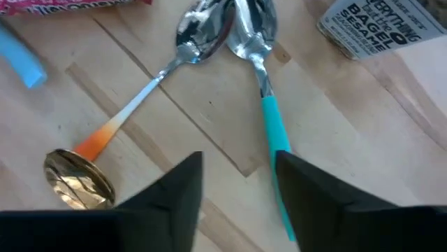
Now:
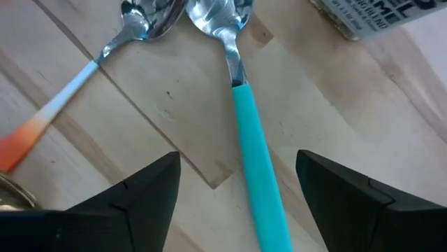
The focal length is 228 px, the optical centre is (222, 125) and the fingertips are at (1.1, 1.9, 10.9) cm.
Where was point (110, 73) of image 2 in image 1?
[166, 89]
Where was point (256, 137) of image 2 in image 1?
[281, 136]
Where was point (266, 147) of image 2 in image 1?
[288, 144]
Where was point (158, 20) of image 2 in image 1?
[207, 49]
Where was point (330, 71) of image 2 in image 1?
[336, 83]
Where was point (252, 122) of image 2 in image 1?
[277, 124]
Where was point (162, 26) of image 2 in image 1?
[209, 53]
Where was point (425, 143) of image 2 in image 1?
[415, 140]
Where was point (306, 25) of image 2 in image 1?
[317, 48]
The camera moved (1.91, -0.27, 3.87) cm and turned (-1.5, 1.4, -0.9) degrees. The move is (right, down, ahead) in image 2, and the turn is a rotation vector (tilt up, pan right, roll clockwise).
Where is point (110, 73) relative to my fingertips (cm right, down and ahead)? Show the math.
In image 1: (166, 89)
Lens distortion: small
Corrected for the turn = (166, 89) rotated by (1.5, -1.4, 0.9) degrees = (160, 82)
Disparity in x = 160 - 110 = 50 px
Pixels from centre = 160 - 222 = -62 px
Depth = (focal length * move right - pixels from centre * move ahead) / disparity = (228 * 1.91 - (-62) * 3.87) / 50 = (435.48 - (-239.94)) / 50 = 675.42 / 50 = 13.5 cm
Right of the camera = (x - centre x) * depth / focal length = (110 - 222) * 13.5 / 228 = -6.6 cm
Down from the camera = (y - centre y) * depth / focal length = (73 - 125) * 13.5 / 228 = -3.1 cm
Offset = (right, down, depth) - fingertips = (-6.6, -3.1, 13.5) - (1.1, 1.9, 10.9) = (-7.7, -5.0, 2.6) cm
Between the fingers? no
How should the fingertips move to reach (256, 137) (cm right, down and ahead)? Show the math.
In image 1: (281, 136)
Lens distortion: small
Corrected for the turn = (281, 136) rotated by (1.5, -1.4, 0.9) degrees = (275, 131)
Disparity in x = 275 - 256 = 19 px
Pixels from centre = 275 - 222 = 53 px
Depth = (focal length * move right - pixels from centre * move ahead) / disparity = (228 * 1.91 - 53 * 3.87) / 19 = (435.48 - 205.11) / 19 = 230.37 / 19 = 12.1 cm
Right of the camera = (x - centre x) * depth / focal length = (256 - 222) * 12.1 / 228 = 1.8 cm
Down from the camera = (y - centre y) * depth / focal length = (137 - 125) * 12.1 / 228 = 0.6 cm
Offset = (right, down, depth) - fingertips = (1.8, 0.6, 12.1) - (1.1, 1.9, 10.9) = (0.7, -1.3, 1.2) cm
Between the fingers? no
